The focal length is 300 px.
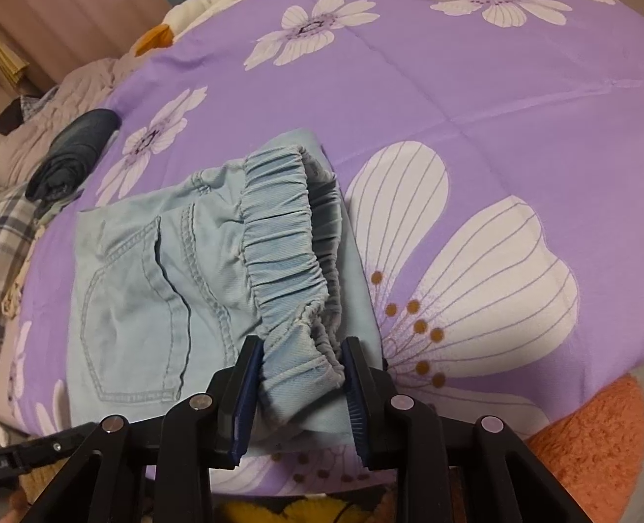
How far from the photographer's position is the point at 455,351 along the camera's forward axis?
0.111m

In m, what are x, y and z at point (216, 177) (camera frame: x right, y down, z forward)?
(-0.057, -0.046, 0.154)

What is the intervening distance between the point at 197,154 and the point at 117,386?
23.2 centimetres

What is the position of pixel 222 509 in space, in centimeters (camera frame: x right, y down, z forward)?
(-12.0, 30.8, 26.7)

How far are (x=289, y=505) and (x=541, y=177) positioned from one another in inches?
15.76

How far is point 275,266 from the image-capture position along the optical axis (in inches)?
4.52

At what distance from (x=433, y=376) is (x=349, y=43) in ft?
1.162

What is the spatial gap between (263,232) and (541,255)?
0.406 feet

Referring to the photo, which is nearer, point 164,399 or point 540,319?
point 540,319

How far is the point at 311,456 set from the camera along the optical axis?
0.395 ft

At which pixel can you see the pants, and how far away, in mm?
(137, 286), 160 mm

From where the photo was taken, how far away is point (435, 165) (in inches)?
6.20

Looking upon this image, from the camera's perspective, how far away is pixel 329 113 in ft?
0.729

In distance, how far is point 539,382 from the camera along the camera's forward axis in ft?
0.301

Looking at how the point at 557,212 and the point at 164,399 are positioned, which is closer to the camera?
the point at 557,212

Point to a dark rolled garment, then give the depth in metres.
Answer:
(73, 153), 0.411 metres

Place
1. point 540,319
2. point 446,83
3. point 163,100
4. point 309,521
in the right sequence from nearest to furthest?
point 540,319 < point 446,83 < point 309,521 < point 163,100

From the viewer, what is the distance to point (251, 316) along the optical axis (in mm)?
125

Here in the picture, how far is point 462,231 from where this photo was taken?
133 mm
